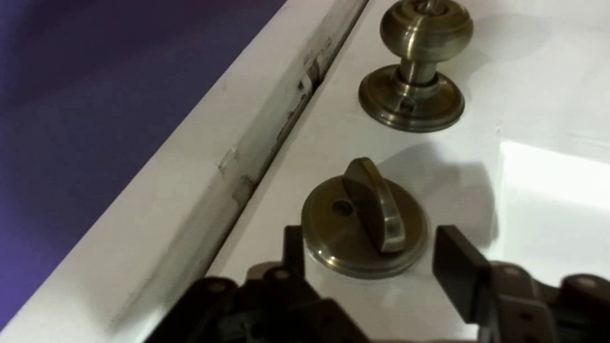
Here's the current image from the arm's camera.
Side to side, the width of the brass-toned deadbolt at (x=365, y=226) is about 6.2cm.
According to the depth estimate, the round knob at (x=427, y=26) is 23.0cm from the camera.
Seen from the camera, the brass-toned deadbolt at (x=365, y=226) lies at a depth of 20.1cm.
